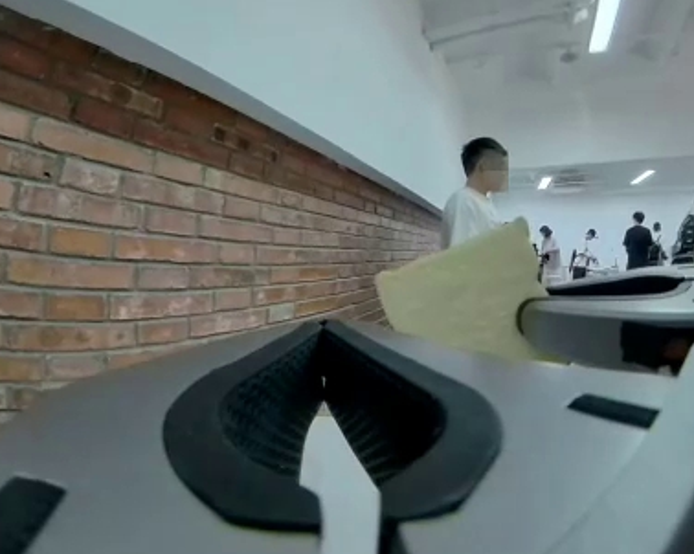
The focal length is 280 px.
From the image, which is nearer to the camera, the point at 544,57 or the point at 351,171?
the point at 351,171

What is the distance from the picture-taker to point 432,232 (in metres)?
2.21

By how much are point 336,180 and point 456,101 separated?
8.380 ft

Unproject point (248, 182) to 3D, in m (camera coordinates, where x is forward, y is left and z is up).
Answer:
(0.647, 0.252, 0.233)

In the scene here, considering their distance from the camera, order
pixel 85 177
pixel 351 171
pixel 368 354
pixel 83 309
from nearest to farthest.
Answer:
pixel 368 354 < pixel 85 177 < pixel 83 309 < pixel 351 171

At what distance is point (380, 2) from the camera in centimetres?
90.3

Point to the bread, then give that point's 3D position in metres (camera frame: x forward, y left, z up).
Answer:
(463,292), at (0.182, -0.076, -0.012)

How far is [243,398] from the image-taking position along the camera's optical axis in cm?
7.4

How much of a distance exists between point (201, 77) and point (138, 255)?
365mm

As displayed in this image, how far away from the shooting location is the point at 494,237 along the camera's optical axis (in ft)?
0.55

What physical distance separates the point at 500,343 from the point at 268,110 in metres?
0.60

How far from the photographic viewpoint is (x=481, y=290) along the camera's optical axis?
175 millimetres

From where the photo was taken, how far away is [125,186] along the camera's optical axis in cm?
40.1

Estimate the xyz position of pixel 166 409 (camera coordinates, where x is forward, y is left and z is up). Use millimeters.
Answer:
(61, 43, -35)

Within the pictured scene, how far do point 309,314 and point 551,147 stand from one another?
11.688ft

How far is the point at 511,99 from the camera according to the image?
109.32 inches

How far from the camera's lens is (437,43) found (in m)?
1.61

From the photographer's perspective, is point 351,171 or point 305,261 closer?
point 305,261
